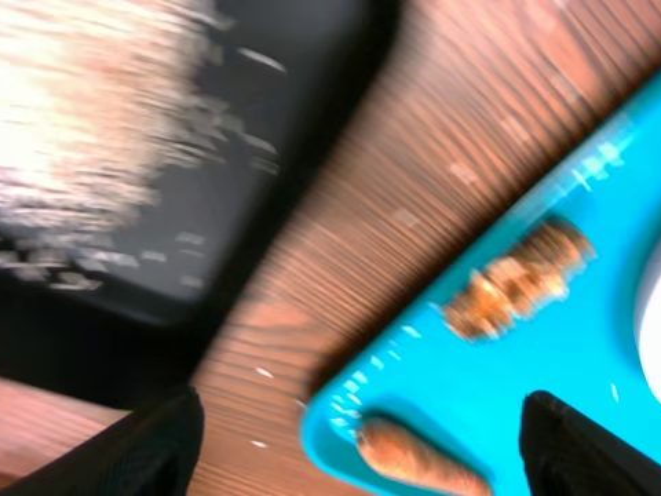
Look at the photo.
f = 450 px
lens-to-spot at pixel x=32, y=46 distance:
14.7 cm
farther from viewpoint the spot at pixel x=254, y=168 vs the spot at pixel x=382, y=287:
the spot at pixel x=382, y=287
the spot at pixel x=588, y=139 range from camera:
17.6 cm
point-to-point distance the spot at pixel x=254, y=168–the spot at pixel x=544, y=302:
15.5 cm
